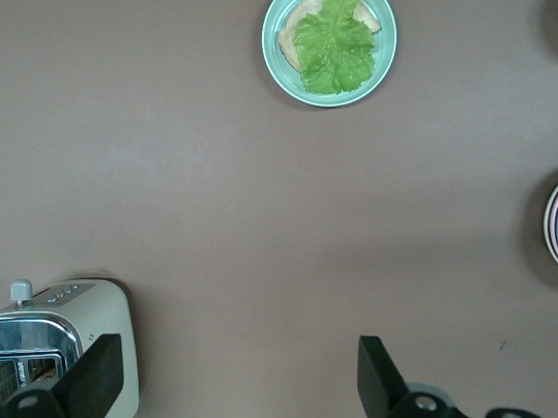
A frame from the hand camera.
What depth would a depth sensor at the camera report for the spot at (21, 147)? Reply in plain English.
Answer:
Maybe 24.9 inches.
The spot at (96, 205) closer than 10 inches to the lens? Answer yes or no.
Answer:
no
I want to know how far the spot at (325, 345) is from the camera. Reply in plain English.
Answer:
The spot at (325, 345) sits about 26.1 inches away.
Find the distance between the spot at (237, 345) and the camera. Reply in plain English.
Answer:
It's about 26.1 inches away.
camera to the spot at (226, 204) distance pls
Reply in plain English.
Answer:
25.2 inches, roughly.
From where this photo was taken, how far away is the spot at (422, 245)? Reply in plain English.
Answer:
Close to 25.5 inches.
